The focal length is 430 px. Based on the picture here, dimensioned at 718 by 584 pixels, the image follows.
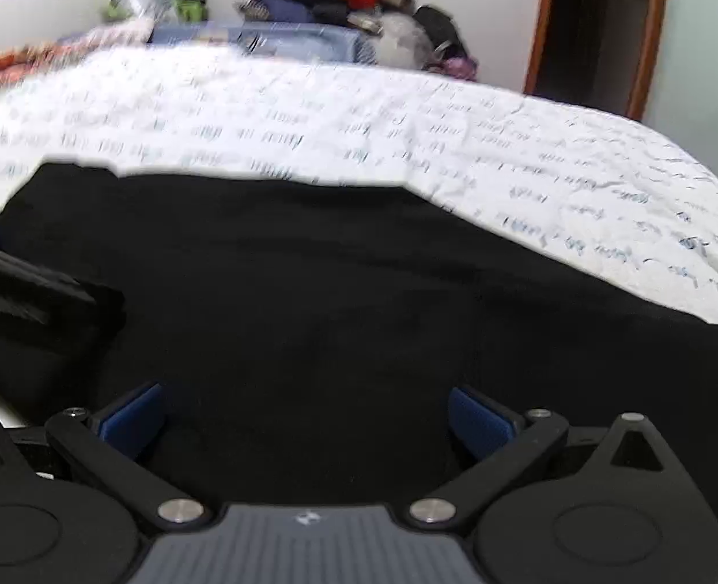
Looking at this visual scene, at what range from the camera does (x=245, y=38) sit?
1079 millimetres

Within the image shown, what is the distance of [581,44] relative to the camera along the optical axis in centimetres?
310.3

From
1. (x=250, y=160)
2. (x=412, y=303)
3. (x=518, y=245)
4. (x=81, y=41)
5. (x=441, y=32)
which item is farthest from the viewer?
(x=441, y=32)

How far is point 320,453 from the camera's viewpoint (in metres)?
0.141

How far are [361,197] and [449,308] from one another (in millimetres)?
99

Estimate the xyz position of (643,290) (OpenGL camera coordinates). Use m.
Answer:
(0.200, 0.000, -0.251)

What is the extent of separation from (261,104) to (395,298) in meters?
0.363

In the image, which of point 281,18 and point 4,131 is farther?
point 281,18

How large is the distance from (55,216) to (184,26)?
1.436 meters

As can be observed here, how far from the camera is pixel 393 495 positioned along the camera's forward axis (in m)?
0.130

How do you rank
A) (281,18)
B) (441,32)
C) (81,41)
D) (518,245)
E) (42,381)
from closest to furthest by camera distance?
(42,381) < (518,245) < (81,41) < (281,18) < (441,32)

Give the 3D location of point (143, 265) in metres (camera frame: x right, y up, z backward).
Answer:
(-0.114, 0.014, -0.207)

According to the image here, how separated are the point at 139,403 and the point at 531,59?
9.700ft

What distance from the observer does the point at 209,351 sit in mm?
170

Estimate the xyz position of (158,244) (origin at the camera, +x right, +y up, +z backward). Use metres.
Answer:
(-0.113, 0.027, -0.223)

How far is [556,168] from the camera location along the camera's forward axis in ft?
1.337

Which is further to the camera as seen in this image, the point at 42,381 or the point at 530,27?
the point at 530,27

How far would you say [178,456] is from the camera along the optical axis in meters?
0.130

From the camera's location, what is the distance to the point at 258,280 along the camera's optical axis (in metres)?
0.209

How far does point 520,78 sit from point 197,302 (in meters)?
2.885

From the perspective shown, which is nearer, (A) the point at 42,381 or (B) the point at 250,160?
(A) the point at 42,381

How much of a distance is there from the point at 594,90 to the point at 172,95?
163.07 inches

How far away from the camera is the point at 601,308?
207mm
